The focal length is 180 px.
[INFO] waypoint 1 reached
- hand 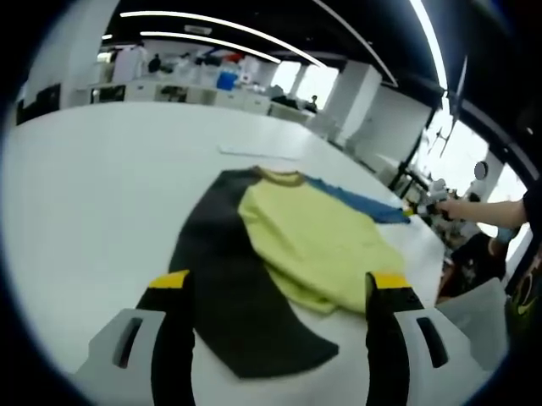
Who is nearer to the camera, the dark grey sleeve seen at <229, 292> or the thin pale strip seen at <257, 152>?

dark grey sleeve

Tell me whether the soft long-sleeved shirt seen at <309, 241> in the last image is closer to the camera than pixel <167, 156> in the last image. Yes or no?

yes

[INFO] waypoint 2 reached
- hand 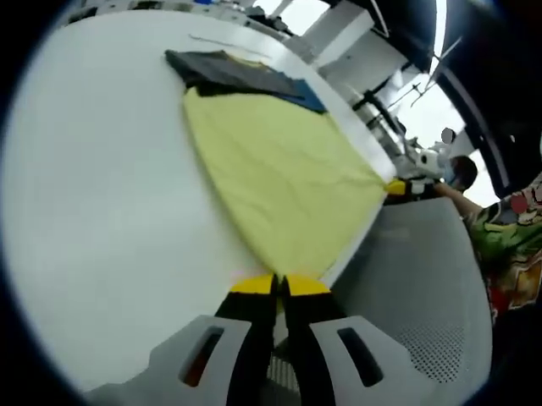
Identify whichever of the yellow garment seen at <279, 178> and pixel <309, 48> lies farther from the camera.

pixel <309, 48>

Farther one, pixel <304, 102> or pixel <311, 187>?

pixel <304, 102>

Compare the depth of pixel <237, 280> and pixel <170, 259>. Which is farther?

pixel <237, 280>

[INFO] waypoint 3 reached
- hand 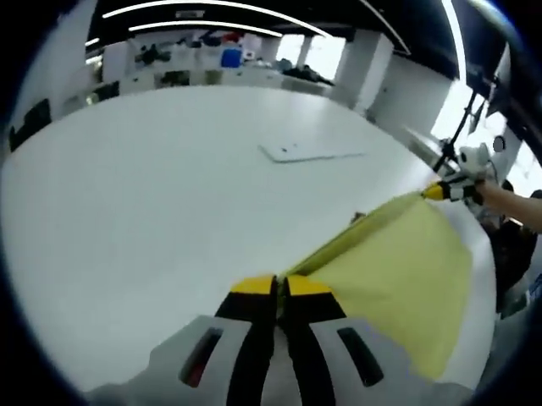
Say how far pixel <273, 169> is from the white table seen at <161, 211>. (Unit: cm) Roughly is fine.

15

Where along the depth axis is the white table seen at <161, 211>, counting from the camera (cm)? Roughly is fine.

14

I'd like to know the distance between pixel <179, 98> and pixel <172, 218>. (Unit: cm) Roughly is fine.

45

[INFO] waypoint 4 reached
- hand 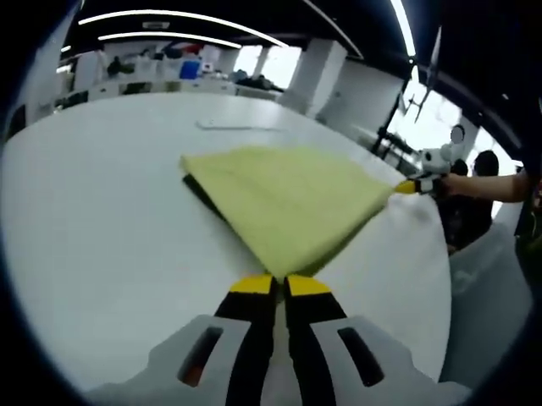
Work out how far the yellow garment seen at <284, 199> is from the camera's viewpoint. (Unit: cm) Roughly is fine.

21

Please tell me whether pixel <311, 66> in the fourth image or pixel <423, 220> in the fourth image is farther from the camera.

pixel <311, 66> in the fourth image

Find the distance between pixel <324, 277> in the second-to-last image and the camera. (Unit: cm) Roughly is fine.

13

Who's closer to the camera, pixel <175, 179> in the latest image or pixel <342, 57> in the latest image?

pixel <175, 179> in the latest image

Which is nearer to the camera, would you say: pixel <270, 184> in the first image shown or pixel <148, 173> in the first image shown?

pixel <148, 173> in the first image shown

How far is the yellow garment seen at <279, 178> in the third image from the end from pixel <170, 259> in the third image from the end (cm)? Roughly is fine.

13

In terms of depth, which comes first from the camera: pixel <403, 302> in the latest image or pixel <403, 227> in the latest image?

pixel <403, 302> in the latest image

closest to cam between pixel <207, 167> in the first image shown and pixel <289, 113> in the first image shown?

pixel <207, 167> in the first image shown

